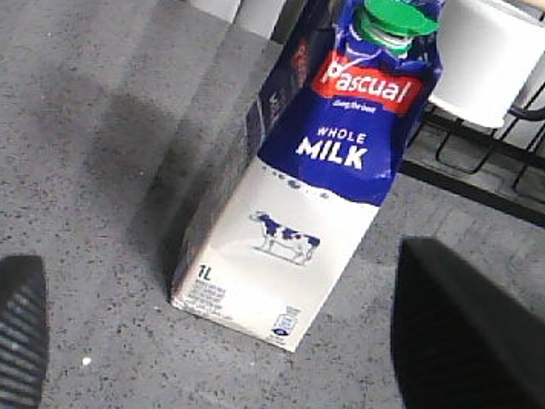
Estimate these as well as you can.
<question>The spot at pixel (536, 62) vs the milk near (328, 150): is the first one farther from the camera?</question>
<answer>yes</answer>
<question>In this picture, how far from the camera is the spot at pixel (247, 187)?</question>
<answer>Estimated at 0.367 m.</answer>
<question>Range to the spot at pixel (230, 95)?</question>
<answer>Around 0.646 m.</answer>
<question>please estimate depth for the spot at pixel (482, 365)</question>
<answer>Roughly 0.089 m.</answer>
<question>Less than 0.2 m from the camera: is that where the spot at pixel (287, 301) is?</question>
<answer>no</answer>
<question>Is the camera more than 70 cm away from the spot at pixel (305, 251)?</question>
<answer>no</answer>
